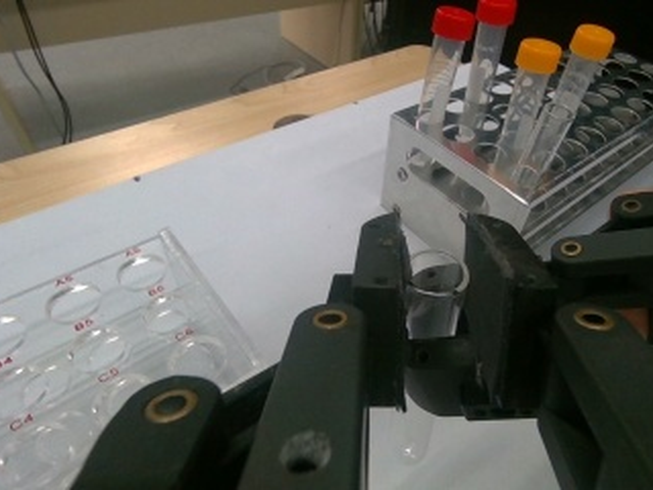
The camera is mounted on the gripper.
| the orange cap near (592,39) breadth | 0.020 meters. |
